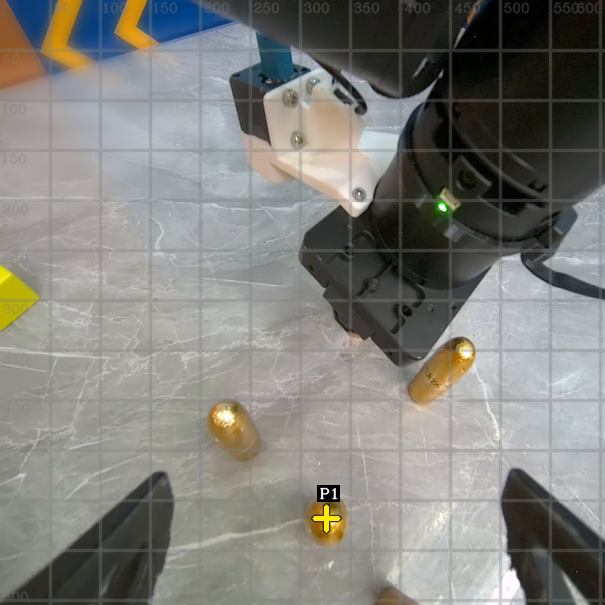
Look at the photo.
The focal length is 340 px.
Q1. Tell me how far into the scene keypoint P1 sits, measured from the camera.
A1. 13.1 centimetres

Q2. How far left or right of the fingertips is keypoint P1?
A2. 0.5 centimetres left

